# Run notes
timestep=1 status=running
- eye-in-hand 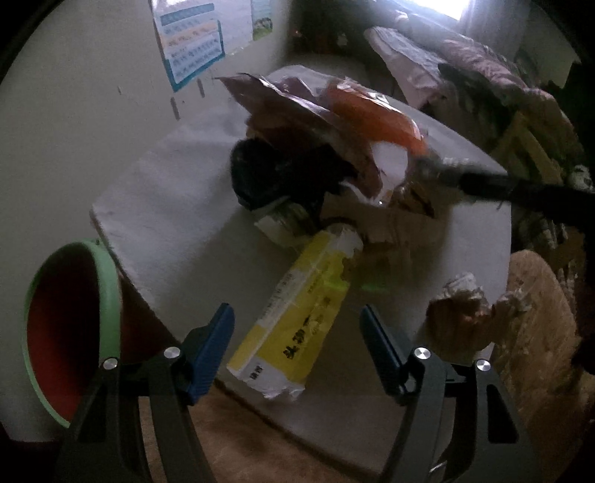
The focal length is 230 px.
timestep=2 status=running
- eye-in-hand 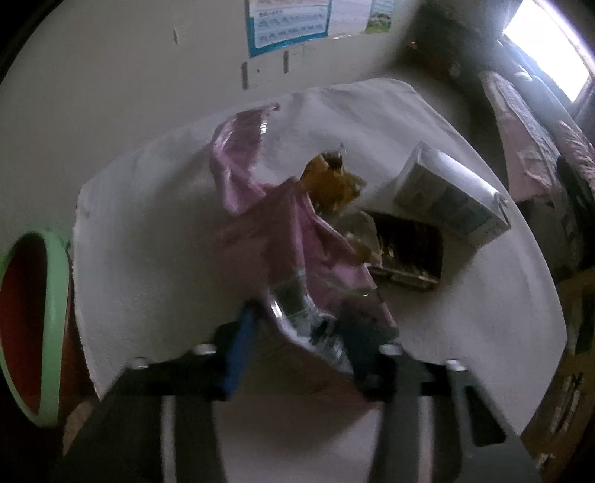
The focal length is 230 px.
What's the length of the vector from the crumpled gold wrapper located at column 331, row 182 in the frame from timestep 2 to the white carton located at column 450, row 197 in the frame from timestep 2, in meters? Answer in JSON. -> {"result_m": 0.099}
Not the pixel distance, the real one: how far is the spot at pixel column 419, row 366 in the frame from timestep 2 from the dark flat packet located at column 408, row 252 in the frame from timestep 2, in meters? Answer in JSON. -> {"result_m": 0.104}
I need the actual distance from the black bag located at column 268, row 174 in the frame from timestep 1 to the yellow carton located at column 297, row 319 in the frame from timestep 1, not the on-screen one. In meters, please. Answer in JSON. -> {"result_m": 0.117}
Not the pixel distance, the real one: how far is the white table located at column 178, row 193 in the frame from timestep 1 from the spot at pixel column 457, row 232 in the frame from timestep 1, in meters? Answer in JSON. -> {"result_m": 0.341}
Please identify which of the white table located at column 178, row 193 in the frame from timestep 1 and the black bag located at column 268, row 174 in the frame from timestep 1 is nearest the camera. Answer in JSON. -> {"result": "black bag"}
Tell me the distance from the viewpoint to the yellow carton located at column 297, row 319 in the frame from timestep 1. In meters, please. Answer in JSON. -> {"result_m": 0.131}
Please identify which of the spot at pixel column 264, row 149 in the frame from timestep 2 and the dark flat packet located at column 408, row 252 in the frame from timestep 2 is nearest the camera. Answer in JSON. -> {"result": "dark flat packet located at column 408, row 252 in the frame from timestep 2"}
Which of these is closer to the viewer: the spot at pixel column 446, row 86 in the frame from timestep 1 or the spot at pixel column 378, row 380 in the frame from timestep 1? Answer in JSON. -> {"result": "spot at pixel column 378, row 380 in the frame from timestep 1"}
